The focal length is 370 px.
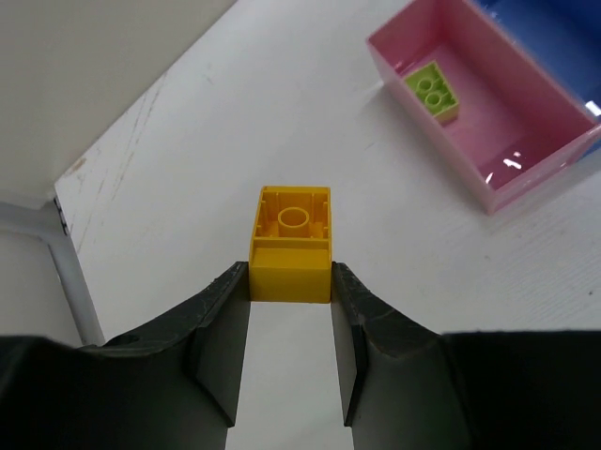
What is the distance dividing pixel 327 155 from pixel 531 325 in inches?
9.19

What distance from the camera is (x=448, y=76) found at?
13.15 inches

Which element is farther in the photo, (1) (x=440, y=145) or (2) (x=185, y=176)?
(2) (x=185, y=176)

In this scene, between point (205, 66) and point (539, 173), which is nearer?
point (539, 173)

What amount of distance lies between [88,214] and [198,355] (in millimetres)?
511

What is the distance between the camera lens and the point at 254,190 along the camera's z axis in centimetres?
40.2

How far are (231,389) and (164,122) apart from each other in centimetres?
44.0

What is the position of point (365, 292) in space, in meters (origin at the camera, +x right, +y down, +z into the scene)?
(0.018, 0.018, 0.109)

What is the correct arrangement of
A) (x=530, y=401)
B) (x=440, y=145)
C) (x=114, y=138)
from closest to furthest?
(x=530, y=401), (x=440, y=145), (x=114, y=138)

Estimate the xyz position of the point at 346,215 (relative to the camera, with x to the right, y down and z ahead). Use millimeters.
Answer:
(41, -15, 356)

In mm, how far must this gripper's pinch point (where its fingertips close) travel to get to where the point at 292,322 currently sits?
224

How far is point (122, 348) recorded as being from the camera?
6.6 cm

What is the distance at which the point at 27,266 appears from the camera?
1.804ft

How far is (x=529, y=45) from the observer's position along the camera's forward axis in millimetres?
310

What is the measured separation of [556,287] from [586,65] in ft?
0.589

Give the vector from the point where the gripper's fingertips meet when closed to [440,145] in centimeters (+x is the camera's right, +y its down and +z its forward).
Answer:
(12.0, -8.6, 15.4)

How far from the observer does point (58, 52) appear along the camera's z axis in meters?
0.410

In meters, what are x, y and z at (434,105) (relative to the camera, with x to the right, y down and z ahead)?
(0.116, -0.111, 0.323)

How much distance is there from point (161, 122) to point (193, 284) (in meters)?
0.220

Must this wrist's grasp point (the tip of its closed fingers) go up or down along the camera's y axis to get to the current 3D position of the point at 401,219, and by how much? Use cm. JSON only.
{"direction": "up", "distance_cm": 2.6}

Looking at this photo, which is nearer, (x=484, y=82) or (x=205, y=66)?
(x=484, y=82)

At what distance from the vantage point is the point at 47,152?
1.662 feet

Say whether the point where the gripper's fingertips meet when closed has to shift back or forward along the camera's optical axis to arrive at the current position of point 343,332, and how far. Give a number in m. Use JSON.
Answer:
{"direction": "back", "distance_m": 0.049}

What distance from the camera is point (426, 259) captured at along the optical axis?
0.320 m

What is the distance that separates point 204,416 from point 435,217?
0.932 ft

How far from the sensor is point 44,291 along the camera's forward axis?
545 mm

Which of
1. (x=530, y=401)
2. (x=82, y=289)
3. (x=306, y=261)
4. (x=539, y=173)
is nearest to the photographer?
(x=530, y=401)
